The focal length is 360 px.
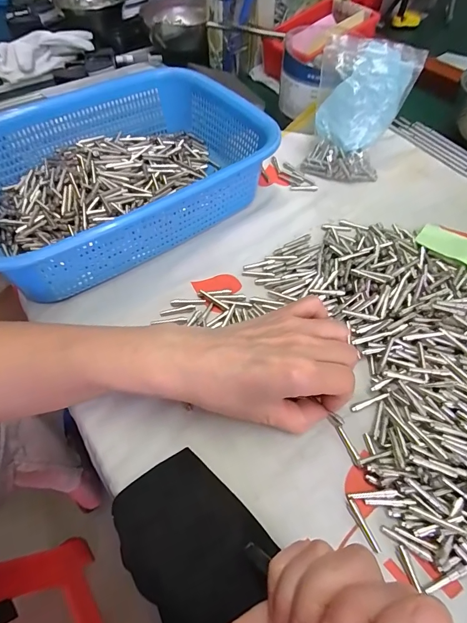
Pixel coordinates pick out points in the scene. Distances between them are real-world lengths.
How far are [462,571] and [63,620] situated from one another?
688 millimetres

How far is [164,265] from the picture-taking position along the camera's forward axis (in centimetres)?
32.9

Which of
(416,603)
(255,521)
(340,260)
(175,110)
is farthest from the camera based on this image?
(175,110)

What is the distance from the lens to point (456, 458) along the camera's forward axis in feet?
0.727

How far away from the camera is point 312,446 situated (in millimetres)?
242

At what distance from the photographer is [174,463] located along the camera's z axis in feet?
0.762

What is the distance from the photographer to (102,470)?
23.5 cm

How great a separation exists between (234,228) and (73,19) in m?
0.534

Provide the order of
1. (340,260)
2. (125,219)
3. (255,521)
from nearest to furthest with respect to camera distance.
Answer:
(255,521) → (125,219) → (340,260)

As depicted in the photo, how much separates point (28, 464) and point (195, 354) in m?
0.606

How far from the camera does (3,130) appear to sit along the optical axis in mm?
350

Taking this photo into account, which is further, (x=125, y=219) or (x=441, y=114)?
(x=441, y=114)

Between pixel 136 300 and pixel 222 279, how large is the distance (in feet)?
0.251

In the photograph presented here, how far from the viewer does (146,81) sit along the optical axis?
39.9cm

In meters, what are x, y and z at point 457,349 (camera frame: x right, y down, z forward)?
(0.170, 0.029, 0.271)

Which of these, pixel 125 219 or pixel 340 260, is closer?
pixel 125 219

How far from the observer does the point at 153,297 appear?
1.017ft

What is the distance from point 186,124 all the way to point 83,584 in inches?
32.25

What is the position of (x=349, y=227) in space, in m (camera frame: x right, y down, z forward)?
(0.116, -0.085, 0.361)

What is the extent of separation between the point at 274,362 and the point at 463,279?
0.635 ft

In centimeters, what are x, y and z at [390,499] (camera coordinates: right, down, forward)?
(9.6, 11.4, 21.7)

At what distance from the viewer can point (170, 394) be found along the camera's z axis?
21.5 centimetres

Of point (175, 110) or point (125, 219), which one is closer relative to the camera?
point (125, 219)
